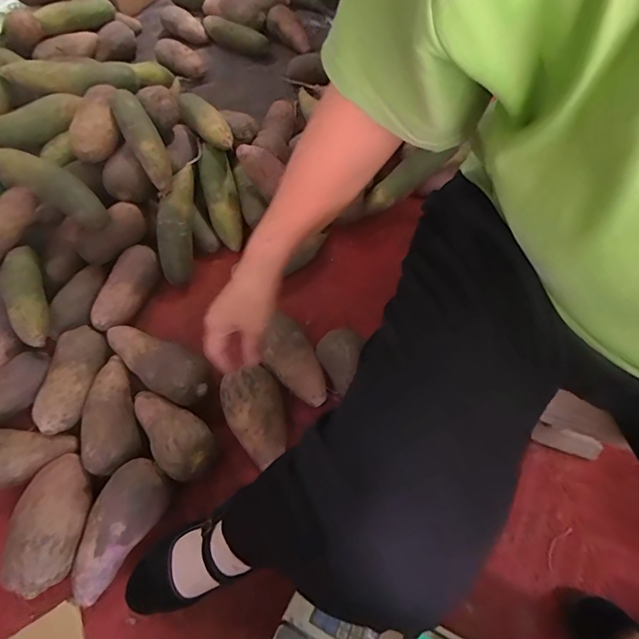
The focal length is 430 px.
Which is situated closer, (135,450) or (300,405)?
(135,450)

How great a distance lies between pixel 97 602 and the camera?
548 millimetres

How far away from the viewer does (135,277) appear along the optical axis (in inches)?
28.35

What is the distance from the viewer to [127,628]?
542 millimetres

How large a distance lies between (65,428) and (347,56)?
0.614 meters

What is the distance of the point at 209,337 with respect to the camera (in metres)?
0.446

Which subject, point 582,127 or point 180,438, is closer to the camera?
point 582,127

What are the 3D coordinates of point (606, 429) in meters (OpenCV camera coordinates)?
(0.300, 0.116, 0.448)

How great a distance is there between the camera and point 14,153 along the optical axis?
2.154 ft

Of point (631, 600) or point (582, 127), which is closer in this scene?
point (582, 127)

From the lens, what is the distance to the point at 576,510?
581 millimetres

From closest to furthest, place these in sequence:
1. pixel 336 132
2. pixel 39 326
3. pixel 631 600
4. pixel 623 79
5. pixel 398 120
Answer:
pixel 623 79 → pixel 398 120 → pixel 336 132 → pixel 631 600 → pixel 39 326

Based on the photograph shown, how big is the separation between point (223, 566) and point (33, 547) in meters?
0.235

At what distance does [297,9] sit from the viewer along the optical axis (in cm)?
112.6

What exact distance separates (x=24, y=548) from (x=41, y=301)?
355mm

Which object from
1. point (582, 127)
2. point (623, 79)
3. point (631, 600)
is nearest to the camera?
point (623, 79)

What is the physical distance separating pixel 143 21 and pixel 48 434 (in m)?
1.133

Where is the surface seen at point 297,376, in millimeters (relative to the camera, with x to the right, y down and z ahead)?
(-32, 84, 631)

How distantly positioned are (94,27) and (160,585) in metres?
1.188

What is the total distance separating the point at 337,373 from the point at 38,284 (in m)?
0.499

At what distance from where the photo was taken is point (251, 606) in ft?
1.885

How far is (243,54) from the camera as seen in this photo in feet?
3.410

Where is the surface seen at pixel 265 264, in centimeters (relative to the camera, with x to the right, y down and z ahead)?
(-5.0, -5.1, 39.6)
